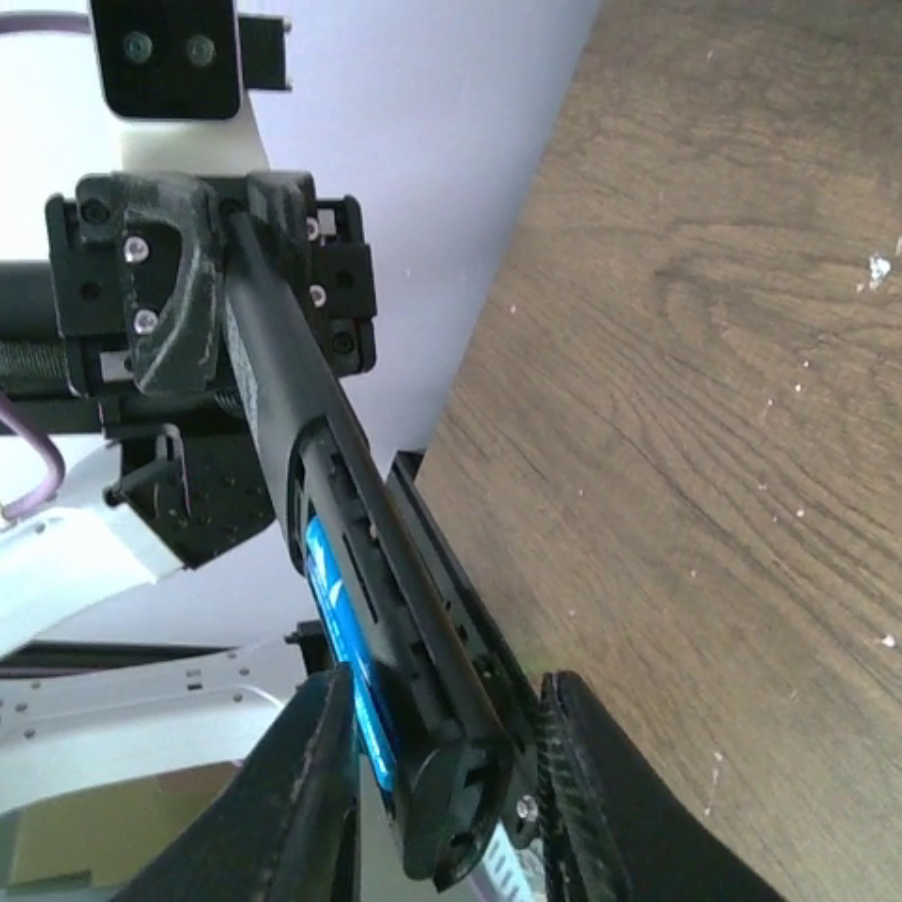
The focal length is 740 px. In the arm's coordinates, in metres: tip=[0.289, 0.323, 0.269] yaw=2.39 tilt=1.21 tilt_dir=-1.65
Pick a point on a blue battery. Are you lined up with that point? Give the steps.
Blue battery: at (346, 637)
Going straight down, the gripper lands at: (478, 715)
Gap right in the picture ≈ -0.015 m
Gap up in the picture ≈ 0.010 m
Picture right, in the arm's axes = (cos(yaw), sin(yaw)) = (cos(2.39), sin(2.39)) = (-0.731, 0.683)
Picture up, in the arm's axes = (-sin(yaw), cos(yaw)) = (-0.683, -0.731)
Move = gap right × picture right + gap up × picture up = -0.015 × (-0.731, 0.683) + 0.010 × (-0.683, -0.731) = (0.004, -0.018) m
New position = tip + move = (0.289, 0.323) + (0.004, -0.018) = (0.293, 0.305) m
Distance to move = √(0.004² + (-0.018)²) = 0.018 m
Lined up (within 0.02 m)? 0.018 < 0.02, so yes
